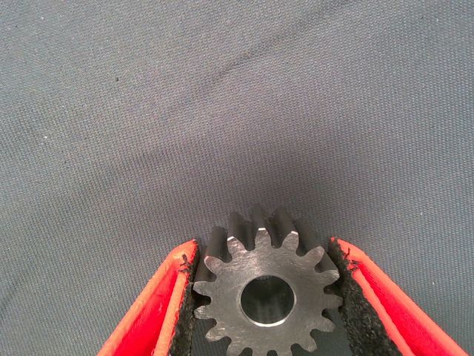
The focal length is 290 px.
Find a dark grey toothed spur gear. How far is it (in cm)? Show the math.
Location: (264, 274)
Opposite edges: (195, 281), (335, 281)
Apparent size = 335 - 195 = 140 px
Physical size ≈ 3.7 cm
Depth = focal length × physical size / apparent size = 290 × 3.7 / 140 = 7.7 cm
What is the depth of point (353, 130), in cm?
9.5
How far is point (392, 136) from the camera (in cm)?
9.6
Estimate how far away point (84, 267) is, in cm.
10.1
